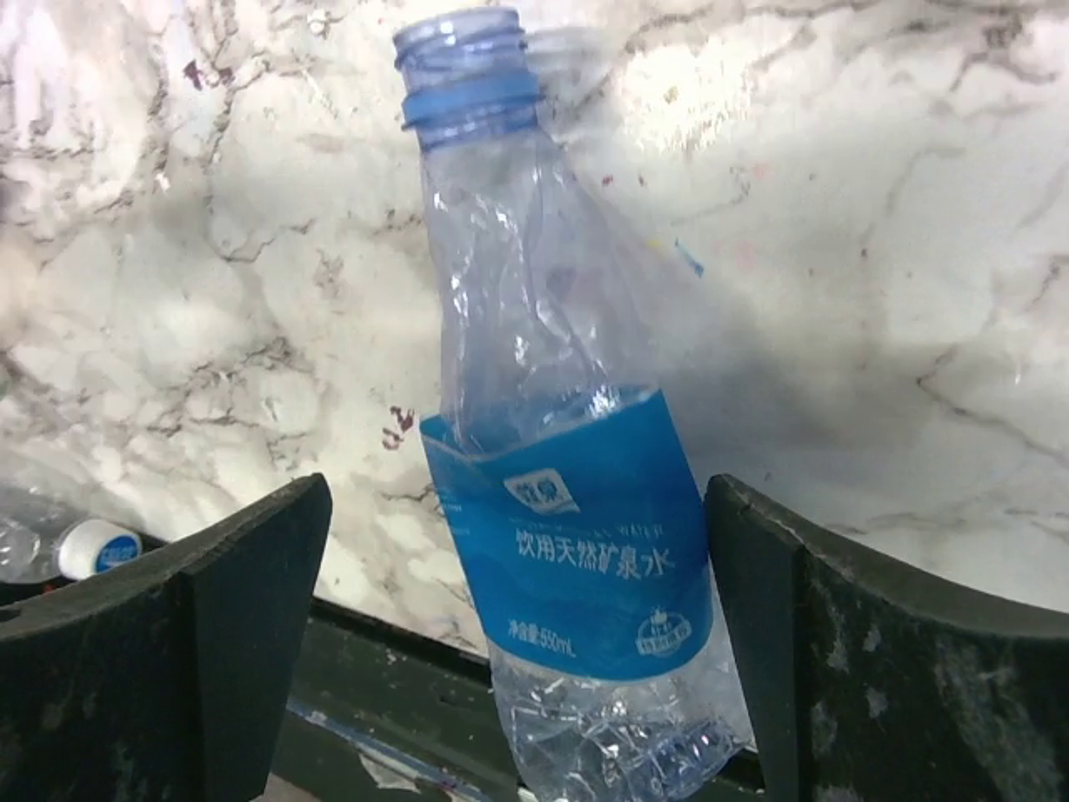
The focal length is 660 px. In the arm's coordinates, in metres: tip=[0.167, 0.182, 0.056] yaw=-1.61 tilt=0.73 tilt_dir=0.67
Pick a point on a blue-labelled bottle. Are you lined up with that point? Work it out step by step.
Blue-labelled bottle: at (562, 475)
Going straight down, the gripper lands at: (514, 491)
Offset right in the image ≈ 0.013 m
Offset up in the image ≈ 0.009 m
Image right, in the arm's axes = (cos(yaw), sin(yaw)) = (cos(-1.61), sin(-1.61)) = (-0.039, -0.999)
Image up, in the arm's axes = (-sin(yaw), cos(yaw)) = (0.999, -0.039)
Move = offset right · image right + offset up · image up = 0.013 · (-0.039, -0.999) + 0.009 · (0.999, -0.039) = (0.008, -0.013) m
Goal = tip + move = (0.167, 0.182) + (0.008, -0.013) = (0.175, 0.169) m
Length of the move = √(0.008² + (-0.013)²) = 0.015 m
Lined up (within 0.02 m)? 0.015 < 0.02, so yes
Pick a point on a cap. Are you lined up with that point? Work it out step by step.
Cap: at (94, 547)
Going straight down, the gripper lands at: (514, 491)
Offset right in the image ≈ -0.268 m
Offset up in the image ≈ -0.103 m
Image right, in the arm's axes = (cos(yaw), sin(yaw)) = (cos(-1.61), sin(-1.61)) = (-0.039, -0.999)
Image up, in the arm's axes = (-sin(yaw), cos(yaw)) = (0.999, -0.039)
Move = offset right · image right + offset up · image up = -0.268 · (-0.039, -0.999) + (-0.103) · (0.999, -0.039) = (-0.092, 0.272) m
Goal = tip + move = (0.167, 0.182) + (-0.092, 0.272) = (0.075, 0.454) m
Length of the move = √((-0.092)² + 0.272²) = 0.287 m
Lined up (within 0.02 m)? 0.287 ≥ 0.02, so no
